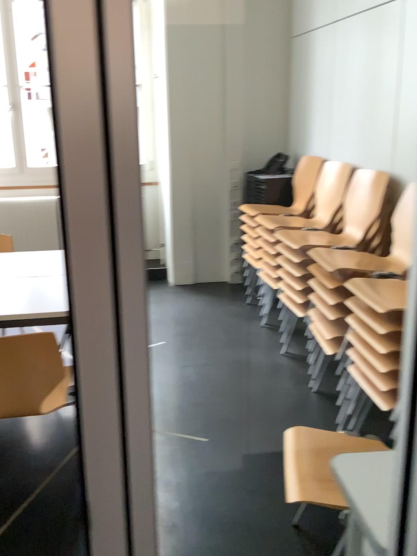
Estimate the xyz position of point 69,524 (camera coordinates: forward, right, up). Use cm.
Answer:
(236, -56, -99)

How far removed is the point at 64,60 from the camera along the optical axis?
2.09 ft

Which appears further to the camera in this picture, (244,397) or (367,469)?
(244,397)

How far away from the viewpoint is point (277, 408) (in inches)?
113

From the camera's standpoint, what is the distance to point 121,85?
0.66 meters

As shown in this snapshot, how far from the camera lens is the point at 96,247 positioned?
709 mm

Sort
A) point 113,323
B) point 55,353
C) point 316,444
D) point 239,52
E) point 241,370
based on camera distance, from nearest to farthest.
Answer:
1. point 113,323
2. point 316,444
3. point 239,52
4. point 55,353
5. point 241,370

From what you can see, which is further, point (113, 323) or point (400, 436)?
point (400, 436)

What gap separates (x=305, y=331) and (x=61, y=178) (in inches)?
81.0

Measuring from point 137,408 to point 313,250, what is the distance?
1881 mm

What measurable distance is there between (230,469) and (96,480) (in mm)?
1985

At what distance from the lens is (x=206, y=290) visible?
246cm

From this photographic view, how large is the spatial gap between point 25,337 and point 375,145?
2184 mm

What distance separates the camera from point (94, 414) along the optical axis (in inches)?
30.2

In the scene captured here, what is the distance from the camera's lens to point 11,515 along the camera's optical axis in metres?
2.36

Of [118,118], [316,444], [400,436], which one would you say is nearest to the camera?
[118,118]

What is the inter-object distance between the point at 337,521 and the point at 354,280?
3.09 feet

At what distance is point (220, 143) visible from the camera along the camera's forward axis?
230 cm

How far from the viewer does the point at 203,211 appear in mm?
2390

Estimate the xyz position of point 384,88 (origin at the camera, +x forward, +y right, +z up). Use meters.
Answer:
(3.14, 0.95, 1.02)

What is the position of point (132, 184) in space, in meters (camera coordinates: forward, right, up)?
(0.70, -0.09, 0.11)

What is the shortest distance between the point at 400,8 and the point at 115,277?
9.41 feet
